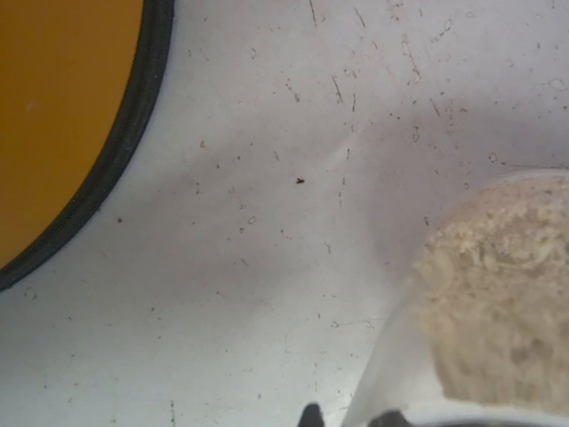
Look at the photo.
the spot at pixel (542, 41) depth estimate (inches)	5.3
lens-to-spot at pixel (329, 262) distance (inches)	6.0
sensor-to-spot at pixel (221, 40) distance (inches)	5.9
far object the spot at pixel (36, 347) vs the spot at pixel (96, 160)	spot at pixel (36, 347)
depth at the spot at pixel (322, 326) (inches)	6.1
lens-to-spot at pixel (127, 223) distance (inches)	6.2
